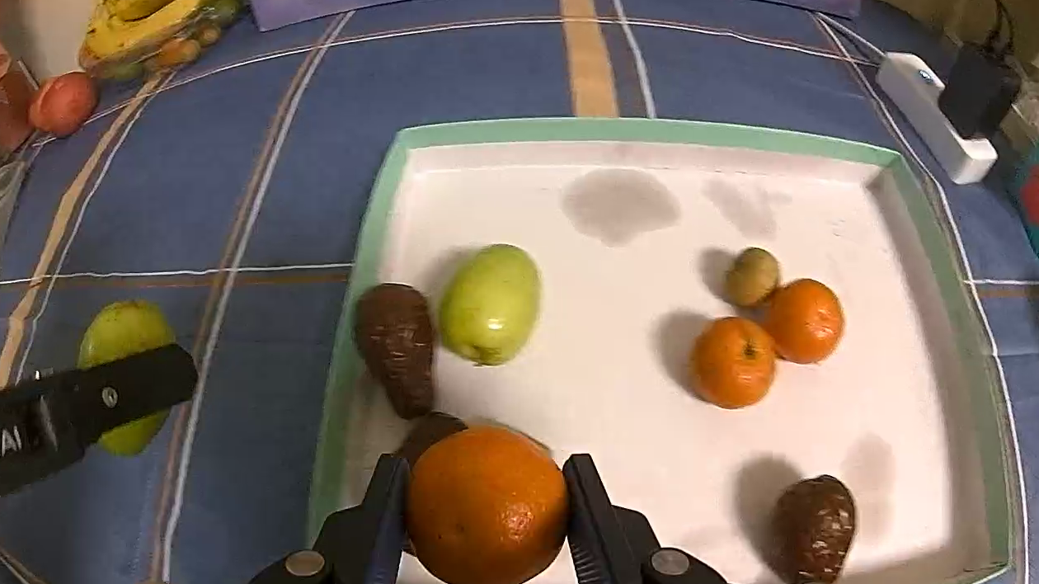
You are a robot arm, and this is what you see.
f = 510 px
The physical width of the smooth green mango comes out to 1.5 in.
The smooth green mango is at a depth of 7.2 in.
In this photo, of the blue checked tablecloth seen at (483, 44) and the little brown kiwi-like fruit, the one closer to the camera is the little brown kiwi-like fruit.
